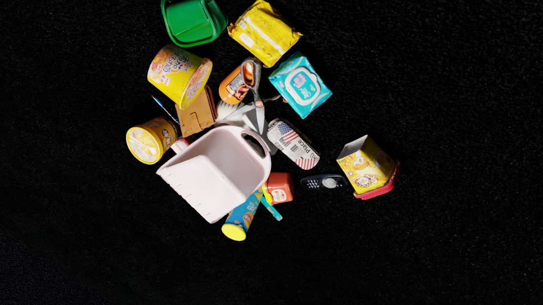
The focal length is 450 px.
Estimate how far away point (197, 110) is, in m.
1.178
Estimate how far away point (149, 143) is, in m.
1.236
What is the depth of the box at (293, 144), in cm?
115.4
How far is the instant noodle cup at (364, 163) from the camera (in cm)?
110.3
